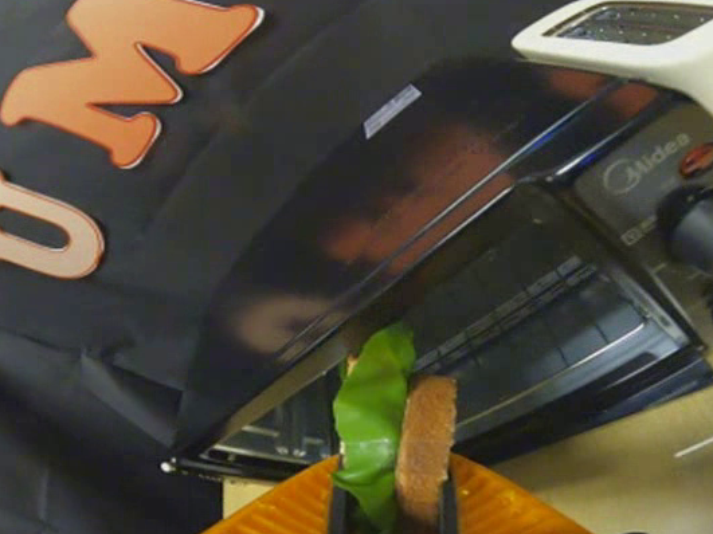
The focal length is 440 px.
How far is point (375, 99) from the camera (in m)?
0.545
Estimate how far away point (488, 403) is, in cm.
27.9
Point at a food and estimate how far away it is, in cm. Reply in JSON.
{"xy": [396, 523], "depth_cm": 11.5}
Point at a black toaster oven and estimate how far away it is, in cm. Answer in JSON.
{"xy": [533, 218], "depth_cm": 12.0}
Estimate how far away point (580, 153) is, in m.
0.100
